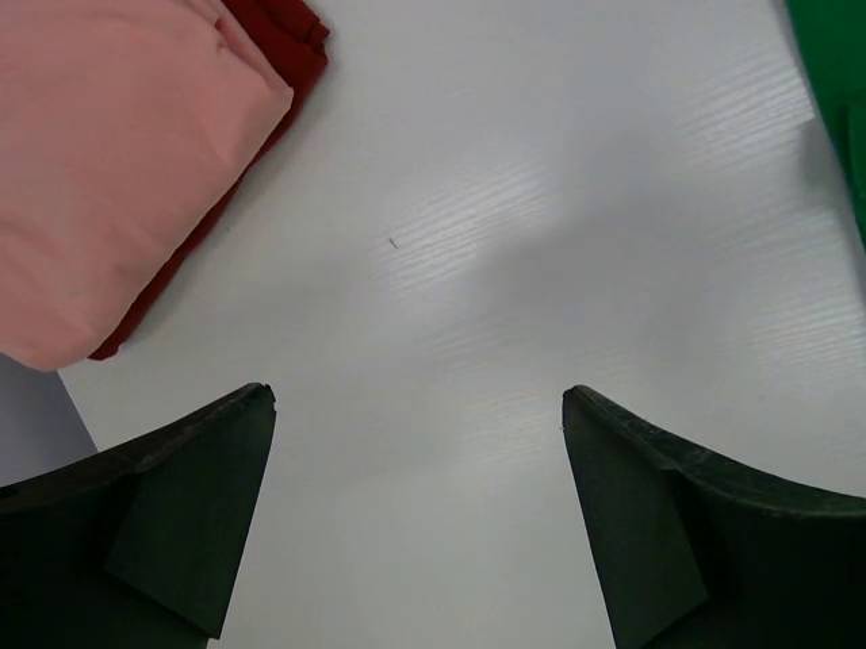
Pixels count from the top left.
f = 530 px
Is the green cloth at (828,26) beyond where the jaws end up after a 400 mm advance along their pointing direction?
Nope.
sideways offset the green cloth at (828,26) vs gripper
Measure in mm. Digits only. Use signs: + is right.
+179
